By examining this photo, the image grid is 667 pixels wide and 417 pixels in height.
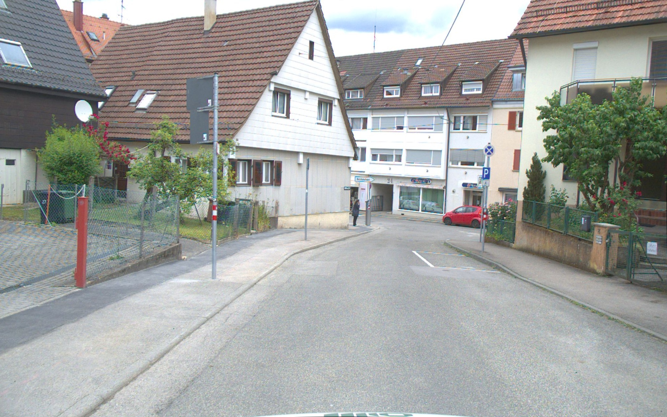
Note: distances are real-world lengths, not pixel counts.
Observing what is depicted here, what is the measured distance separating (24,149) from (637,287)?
22.2 metres

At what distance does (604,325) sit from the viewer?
816 centimetres

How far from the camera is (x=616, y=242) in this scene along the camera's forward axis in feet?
44.9

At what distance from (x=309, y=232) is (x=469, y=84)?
2665cm

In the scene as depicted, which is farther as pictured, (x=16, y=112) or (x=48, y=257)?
(x=16, y=112)

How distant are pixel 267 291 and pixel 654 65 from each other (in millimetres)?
17302

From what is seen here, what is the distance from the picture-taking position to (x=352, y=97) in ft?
180

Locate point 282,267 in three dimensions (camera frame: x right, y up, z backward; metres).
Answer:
(-1.40, -1.46, -13.90)

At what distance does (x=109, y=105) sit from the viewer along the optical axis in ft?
93.5

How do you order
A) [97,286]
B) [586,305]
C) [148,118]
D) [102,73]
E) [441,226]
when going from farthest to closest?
[441,226]
[102,73]
[148,118]
[586,305]
[97,286]

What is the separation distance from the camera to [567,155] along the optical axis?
53.2ft

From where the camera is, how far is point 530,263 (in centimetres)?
1620

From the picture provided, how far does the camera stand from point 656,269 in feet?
45.9

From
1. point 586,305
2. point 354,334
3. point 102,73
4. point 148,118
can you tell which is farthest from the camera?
point 102,73

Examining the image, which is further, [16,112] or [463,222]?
[463,222]

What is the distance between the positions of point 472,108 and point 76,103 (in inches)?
1222

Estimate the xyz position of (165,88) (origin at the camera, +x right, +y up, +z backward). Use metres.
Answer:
(-8.43, 5.40, -27.26)

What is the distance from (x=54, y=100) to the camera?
77.4 ft

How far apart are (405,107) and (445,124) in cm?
430

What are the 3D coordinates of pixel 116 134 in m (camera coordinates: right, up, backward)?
(-10.44, 3.15, -26.30)

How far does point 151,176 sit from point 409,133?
3313cm

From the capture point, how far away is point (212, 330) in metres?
6.77

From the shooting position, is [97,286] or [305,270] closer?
[97,286]
